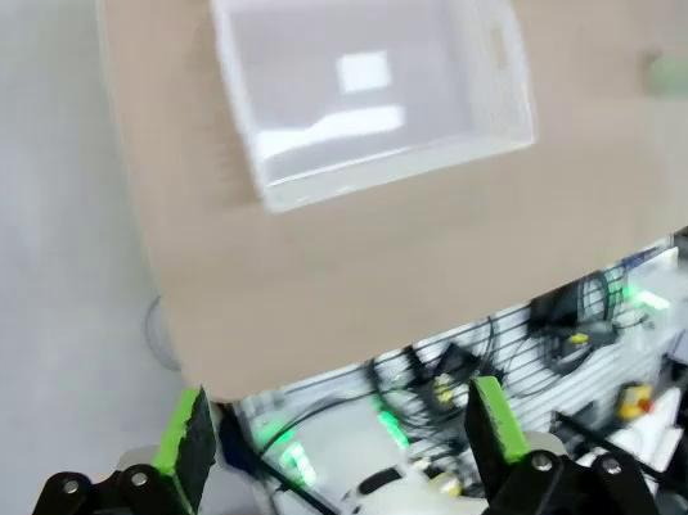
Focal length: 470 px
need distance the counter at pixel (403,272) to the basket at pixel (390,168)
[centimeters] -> About 12 centimeters
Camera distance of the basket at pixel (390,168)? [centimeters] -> About 42 centimeters
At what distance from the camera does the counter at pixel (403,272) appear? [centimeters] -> About 50 centimeters
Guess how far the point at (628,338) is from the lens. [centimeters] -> About 92 centimeters
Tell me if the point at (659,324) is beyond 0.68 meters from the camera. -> Yes
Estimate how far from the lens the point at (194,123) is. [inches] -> About 15 inches
